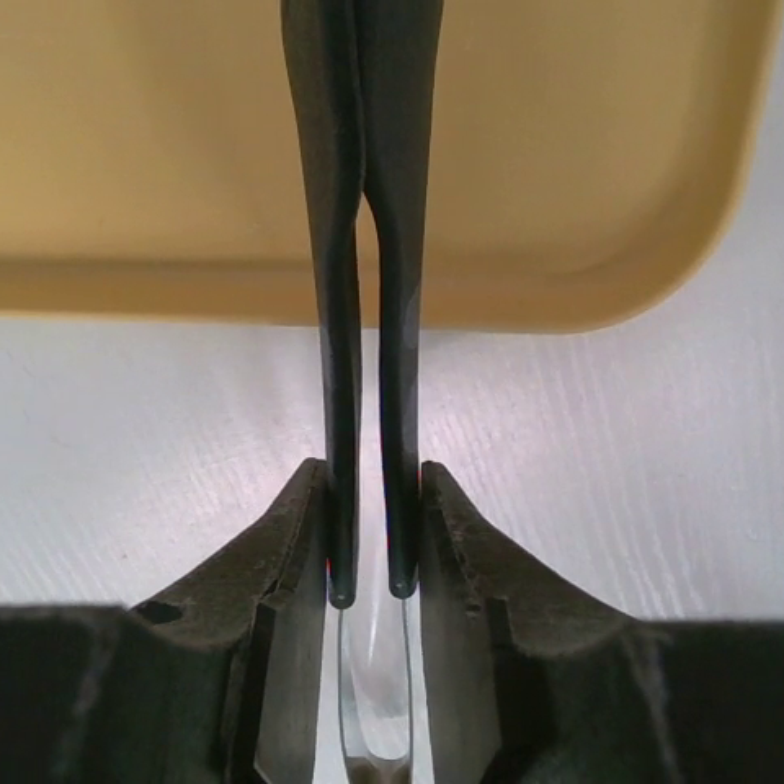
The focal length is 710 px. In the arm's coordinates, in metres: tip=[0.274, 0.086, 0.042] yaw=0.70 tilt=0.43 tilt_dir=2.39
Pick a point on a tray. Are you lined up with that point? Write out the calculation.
Tray: at (23, 155)
Spot straight below the gripper: (384, 396)
Offset right in the image ~ -0.082 m
Offset up in the image ~ 0.060 m
Image right, in the arm's axes = (cos(yaw), sin(yaw)) = (cos(0.70), sin(0.70)) = (0.765, 0.644)
Image up, in the arm's axes = (-sin(yaw), cos(yaw)) = (-0.644, 0.765)
Move = offset right * image right + offset up * image up = -0.082 * (0.765, 0.644) + 0.060 * (-0.644, 0.765) = (-0.101, -0.007) m
New position = tip + move = (0.274, 0.086) + (-0.101, -0.007) = (0.173, 0.079) m
Distance to move = sqrt((-0.101)**2 + (-0.007)**2) = 0.101 m
Lined up (within 0.02 m)? 0.101 >= 0.02, so no
